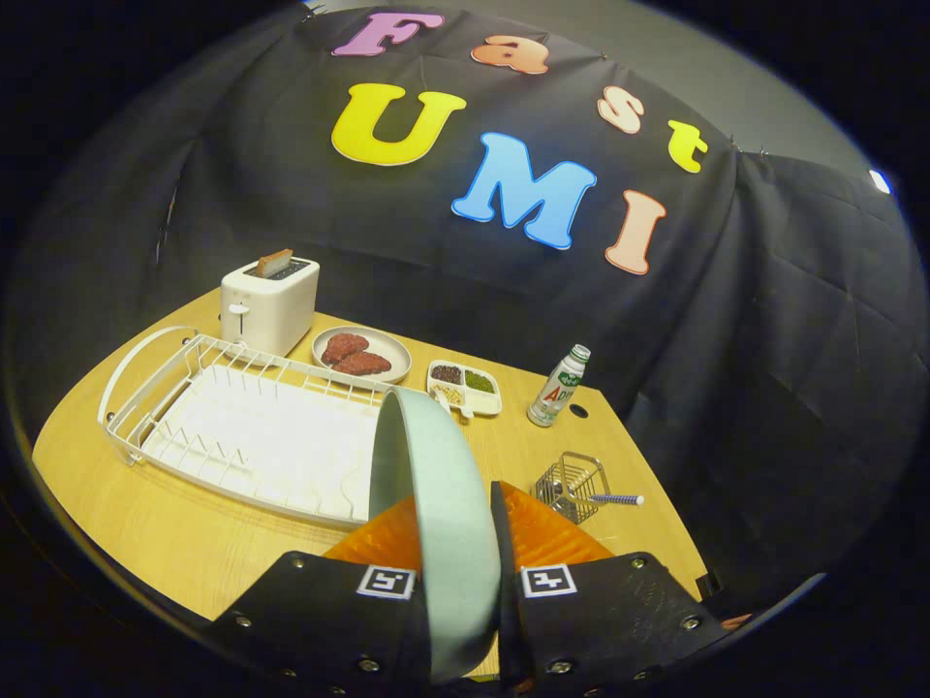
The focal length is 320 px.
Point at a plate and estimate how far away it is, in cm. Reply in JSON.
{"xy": [386, 345], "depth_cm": 67.3}
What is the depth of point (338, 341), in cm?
60.7
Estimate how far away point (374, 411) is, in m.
0.48
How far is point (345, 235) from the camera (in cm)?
71.7
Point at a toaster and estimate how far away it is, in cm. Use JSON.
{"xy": [269, 287], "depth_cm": 40.3}
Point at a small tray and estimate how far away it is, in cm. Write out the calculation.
Position in the image: (480, 403)
Edges: (426, 381), (501, 399)
Size in pixels = √((501 - 426)² + (399 - 381)²) = 77 px
Real size ≈ 15.6 cm
Distance = focal length × real size / size in pixels = 320 × 15.6 / 77 = 64.8 cm
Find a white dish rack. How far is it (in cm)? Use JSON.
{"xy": [239, 418], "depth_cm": 35.2}
